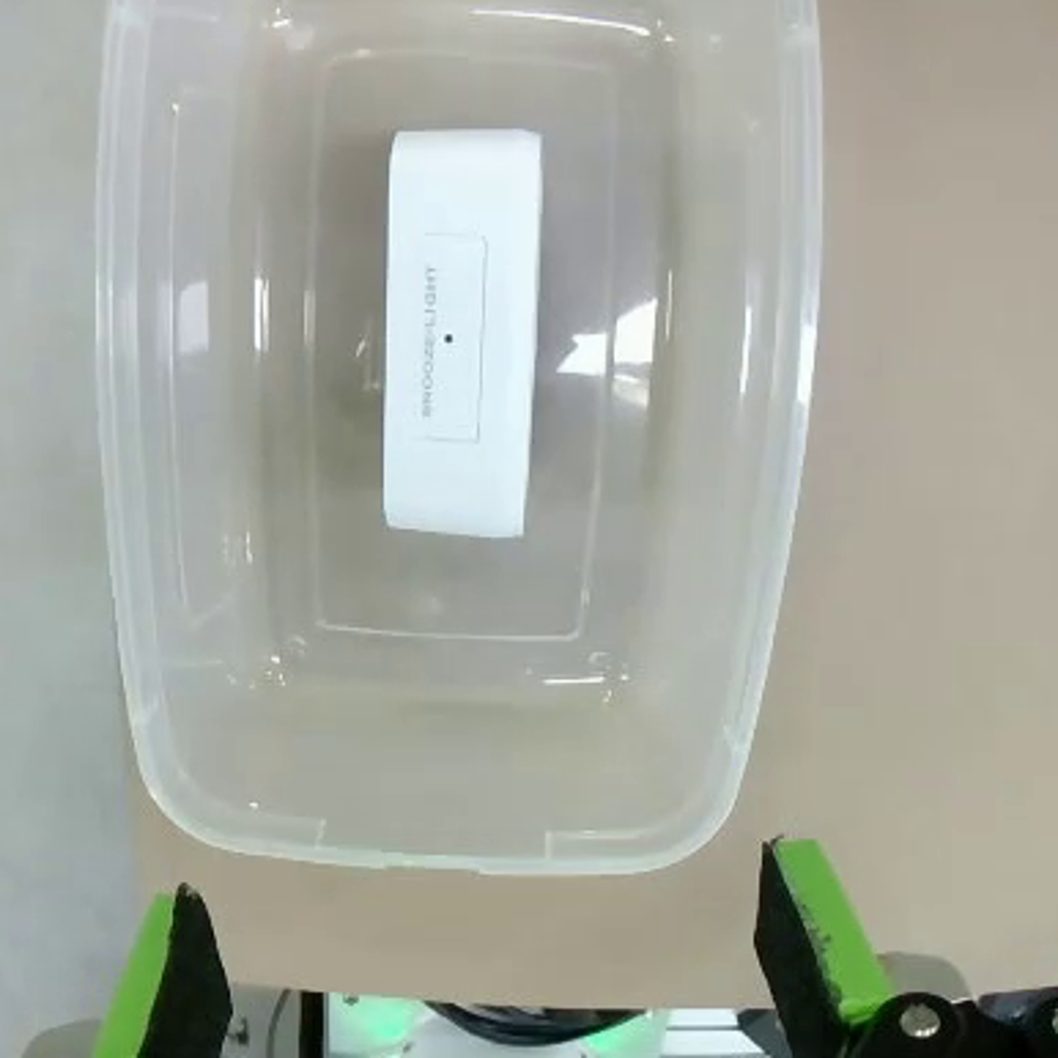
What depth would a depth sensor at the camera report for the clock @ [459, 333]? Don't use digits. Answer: Thirty-one centimetres.
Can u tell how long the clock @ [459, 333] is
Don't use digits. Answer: Thirteen centimetres.
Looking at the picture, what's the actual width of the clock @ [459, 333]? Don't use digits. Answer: Five centimetres.
